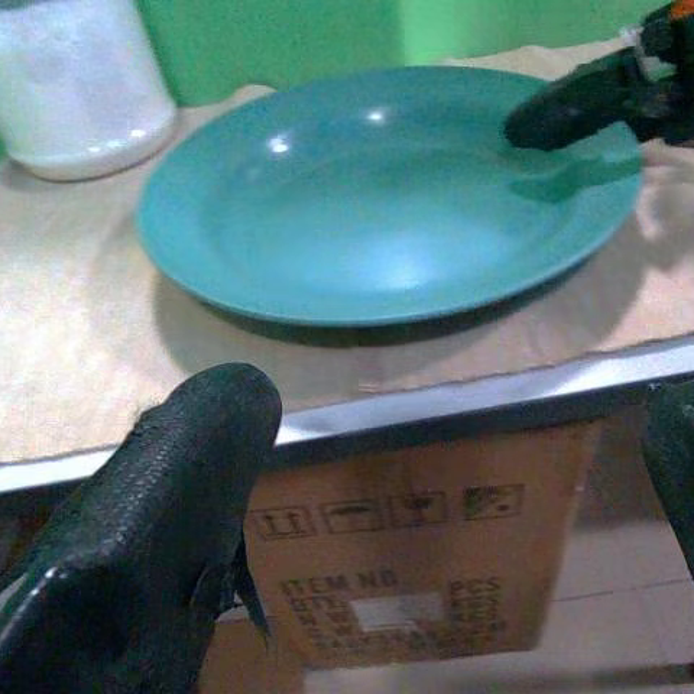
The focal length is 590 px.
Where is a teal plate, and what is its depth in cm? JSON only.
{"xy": [367, 198], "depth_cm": 32.1}
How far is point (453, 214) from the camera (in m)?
0.301
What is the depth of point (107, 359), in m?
0.263
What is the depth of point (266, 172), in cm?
34.3
